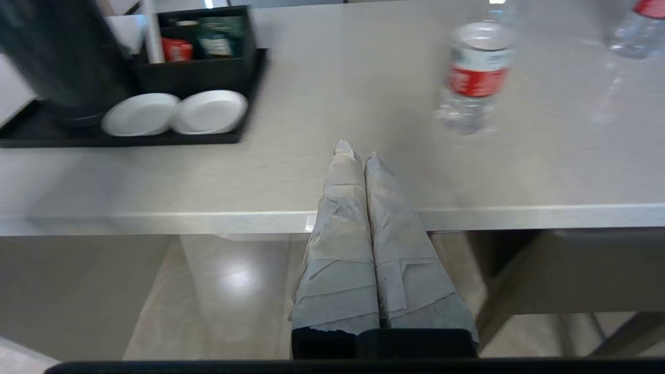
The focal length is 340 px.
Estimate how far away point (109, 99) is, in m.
0.476
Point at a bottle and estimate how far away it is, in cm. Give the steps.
Pixel: (486, 37)
Edges: (450, 57), (507, 71)
Span in pixels = √((507 − 450)² + (71 − 57)²) = 59 px
Real span ≈ 6.4 cm
Depth = focal length × real span / span in pixels = 340 × 6.4 / 59 = 36.9 cm
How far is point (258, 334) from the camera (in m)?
1.100
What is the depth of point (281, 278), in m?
1.221
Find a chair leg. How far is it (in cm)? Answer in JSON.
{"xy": [640, 333], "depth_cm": 66.4}
